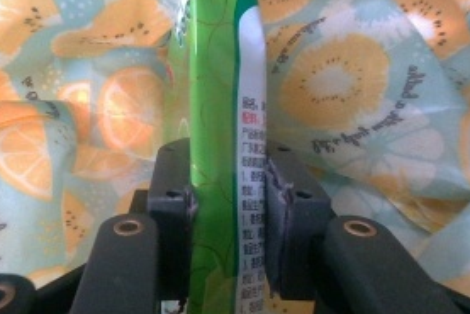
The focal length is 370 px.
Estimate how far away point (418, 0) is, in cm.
15.2
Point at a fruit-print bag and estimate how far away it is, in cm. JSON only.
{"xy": [369, 78], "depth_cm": 14.7}
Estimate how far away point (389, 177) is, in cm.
13.1
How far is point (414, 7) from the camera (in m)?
0.15
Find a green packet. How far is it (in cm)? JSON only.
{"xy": [218, 121], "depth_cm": 8.5}
